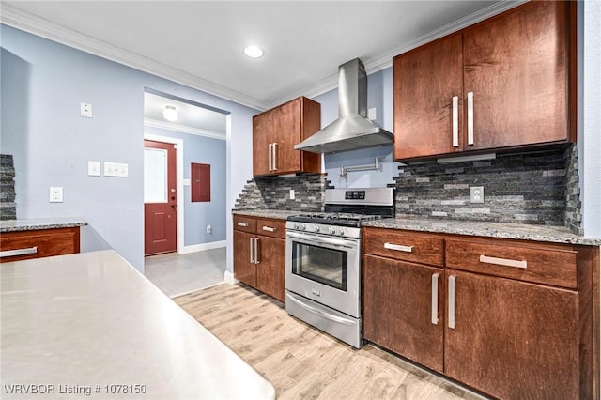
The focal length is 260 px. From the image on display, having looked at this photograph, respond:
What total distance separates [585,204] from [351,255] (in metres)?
1.20

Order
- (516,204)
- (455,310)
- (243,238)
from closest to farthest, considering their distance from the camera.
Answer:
(455,310), (516,204), (243,238)

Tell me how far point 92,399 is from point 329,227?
1.76 m

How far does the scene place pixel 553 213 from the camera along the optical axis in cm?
157

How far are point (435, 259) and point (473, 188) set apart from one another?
0.73 m

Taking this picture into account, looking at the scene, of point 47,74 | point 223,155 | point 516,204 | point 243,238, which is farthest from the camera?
point 223,155

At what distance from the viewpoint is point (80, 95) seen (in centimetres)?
213

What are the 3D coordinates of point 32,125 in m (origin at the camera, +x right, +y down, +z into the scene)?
(-2.02, -0.56, 1.93)

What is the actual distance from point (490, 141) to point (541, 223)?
610 millimetres

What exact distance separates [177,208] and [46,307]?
178 inches

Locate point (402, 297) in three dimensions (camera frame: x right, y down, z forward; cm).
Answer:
(64, 61, 162)

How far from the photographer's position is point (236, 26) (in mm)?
1983

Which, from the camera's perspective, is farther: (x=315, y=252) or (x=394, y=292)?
(x=315, y=252)

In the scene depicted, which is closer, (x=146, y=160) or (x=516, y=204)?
(x=516, y=204)

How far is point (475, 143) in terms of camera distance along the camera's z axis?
1609 mm

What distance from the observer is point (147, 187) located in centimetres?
437

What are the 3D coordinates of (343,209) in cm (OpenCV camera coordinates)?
(44, 10, 264)

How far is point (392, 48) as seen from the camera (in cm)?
225

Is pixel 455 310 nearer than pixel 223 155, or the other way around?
pixel 455 310

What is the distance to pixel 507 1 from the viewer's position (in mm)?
1691

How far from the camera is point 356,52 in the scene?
7.59ft

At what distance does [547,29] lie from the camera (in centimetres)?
137

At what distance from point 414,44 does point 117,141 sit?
274 cm
